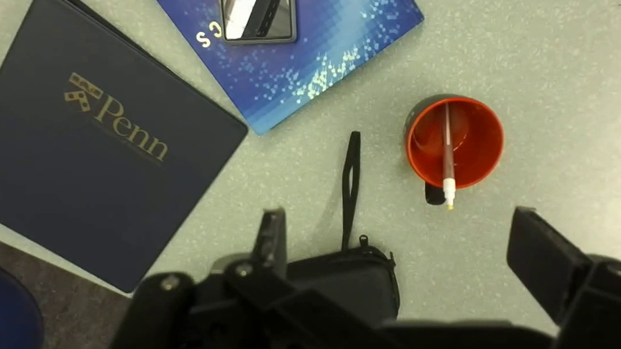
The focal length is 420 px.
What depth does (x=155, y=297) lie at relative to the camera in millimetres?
103

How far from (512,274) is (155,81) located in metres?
0.484

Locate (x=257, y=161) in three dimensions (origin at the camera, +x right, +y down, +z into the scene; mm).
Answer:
(-65, -16, 514)

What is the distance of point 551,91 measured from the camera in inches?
17.87

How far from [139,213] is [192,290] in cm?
47.1

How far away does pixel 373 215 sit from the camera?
519 mm

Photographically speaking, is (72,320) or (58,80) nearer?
(58,80)

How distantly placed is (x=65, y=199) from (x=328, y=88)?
35.9 centimetres

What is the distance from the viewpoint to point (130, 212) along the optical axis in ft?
1.774

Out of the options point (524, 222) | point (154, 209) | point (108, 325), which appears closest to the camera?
point (524, 222)

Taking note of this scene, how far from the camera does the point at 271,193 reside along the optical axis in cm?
52.4

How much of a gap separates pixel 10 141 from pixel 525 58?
594 millimetres

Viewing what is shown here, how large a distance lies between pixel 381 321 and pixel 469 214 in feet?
0.542

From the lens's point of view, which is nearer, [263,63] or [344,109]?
[263,63]

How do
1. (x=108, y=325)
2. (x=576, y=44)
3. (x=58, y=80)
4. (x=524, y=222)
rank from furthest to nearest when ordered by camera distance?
(x=108, y=325) > (x=58, y=80) > (x=576, y=44) > (x=524, y=222)

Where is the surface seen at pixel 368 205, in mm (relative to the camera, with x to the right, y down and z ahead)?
(71, 38, 516)

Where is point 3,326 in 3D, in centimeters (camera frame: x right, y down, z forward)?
(-103.0, 50.9, 143.4)

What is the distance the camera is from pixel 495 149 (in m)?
0.401

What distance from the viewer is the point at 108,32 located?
463 millimetres

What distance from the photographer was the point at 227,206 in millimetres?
536

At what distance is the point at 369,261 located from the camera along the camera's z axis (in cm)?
48.8

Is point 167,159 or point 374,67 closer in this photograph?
point 374,67

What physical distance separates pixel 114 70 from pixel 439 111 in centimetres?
36.2
